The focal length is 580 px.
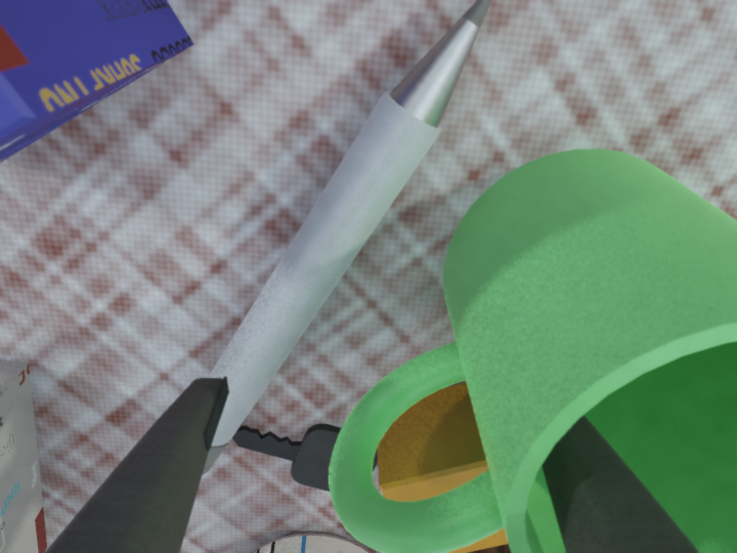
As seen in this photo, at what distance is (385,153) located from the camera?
12.4cm

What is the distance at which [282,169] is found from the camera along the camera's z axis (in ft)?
0.464

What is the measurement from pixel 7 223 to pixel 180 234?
44 mm

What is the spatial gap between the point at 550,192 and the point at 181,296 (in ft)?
0.325

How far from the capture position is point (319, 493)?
195mm

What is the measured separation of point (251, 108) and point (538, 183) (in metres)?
0.068

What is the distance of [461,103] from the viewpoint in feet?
0.442

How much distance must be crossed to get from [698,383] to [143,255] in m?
0.143

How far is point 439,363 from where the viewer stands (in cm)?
14.3

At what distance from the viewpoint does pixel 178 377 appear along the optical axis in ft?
0.561

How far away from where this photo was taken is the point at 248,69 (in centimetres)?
13.0

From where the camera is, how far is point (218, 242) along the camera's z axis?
0.150 meters

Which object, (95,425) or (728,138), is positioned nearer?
(728,138)

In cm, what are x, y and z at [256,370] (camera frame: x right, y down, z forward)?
(-2.9, 2.5, 15.1)

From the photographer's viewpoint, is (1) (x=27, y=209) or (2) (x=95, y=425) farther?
(2) (x=95, y=425)

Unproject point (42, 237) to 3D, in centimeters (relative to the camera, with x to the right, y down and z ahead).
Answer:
(-8.4, -1.0, 14.9)

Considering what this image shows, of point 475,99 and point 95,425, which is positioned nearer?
point 475,99
